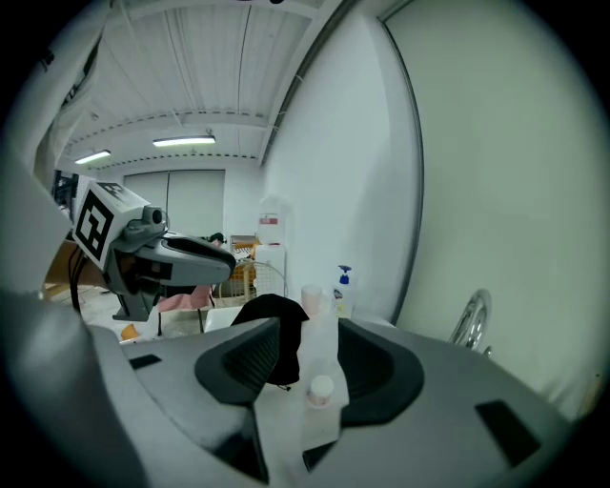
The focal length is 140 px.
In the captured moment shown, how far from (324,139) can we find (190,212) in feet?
12.787

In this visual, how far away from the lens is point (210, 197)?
3.193m

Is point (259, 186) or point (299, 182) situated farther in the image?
point (259, 186)

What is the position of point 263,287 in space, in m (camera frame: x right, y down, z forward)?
(-0.412, 0.388, 1.393)

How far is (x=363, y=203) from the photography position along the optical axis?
0.474 metres

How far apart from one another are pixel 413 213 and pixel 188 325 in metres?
2.095

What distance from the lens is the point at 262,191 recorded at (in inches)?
126.60

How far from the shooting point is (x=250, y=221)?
3.488 metres

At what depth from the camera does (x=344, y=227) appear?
1.896ft

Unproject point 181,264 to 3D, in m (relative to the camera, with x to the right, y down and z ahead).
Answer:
(-0.120, 0.015, 0.115)

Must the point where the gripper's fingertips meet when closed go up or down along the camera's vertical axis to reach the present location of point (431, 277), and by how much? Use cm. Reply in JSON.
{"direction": "down", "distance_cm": 4.3}

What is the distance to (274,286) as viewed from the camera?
141.5 centimetres

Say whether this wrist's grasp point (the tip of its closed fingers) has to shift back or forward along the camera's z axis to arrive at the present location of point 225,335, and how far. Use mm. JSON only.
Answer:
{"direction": "back", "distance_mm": 40}

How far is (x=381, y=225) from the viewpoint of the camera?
408 millimetres

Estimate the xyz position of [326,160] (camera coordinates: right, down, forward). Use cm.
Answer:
(11.7, -47.3, 69.5)

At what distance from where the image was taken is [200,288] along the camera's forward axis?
118.2 centimetres

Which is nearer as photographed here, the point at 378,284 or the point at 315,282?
the point at 378,284

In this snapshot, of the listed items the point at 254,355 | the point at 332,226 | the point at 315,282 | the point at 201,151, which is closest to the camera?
the point at 254,355

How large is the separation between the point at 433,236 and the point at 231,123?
9.363 feet

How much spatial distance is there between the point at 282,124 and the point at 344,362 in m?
2.591

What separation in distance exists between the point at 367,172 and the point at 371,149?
8.7 centimetres

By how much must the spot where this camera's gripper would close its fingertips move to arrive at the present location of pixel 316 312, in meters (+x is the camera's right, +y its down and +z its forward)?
(0.054, 0.185, 0.408)

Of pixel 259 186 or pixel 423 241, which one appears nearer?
pixel 423 241

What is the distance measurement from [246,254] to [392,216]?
10.624ft

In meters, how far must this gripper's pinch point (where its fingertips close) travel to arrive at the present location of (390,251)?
0.416

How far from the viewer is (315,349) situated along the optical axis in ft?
1.275

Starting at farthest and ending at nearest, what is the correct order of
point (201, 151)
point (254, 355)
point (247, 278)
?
point (201, 151), point (247, 278), point (254, 355)
